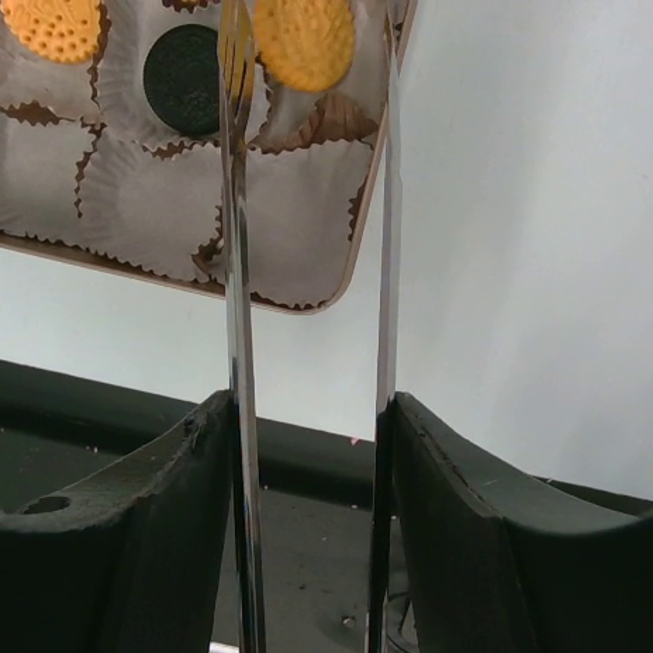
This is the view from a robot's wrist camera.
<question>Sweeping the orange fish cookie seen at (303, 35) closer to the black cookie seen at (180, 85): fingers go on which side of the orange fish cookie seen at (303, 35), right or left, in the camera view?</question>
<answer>right</answer>
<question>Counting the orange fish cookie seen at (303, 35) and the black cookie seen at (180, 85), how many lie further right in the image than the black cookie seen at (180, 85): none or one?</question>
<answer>one</answer>
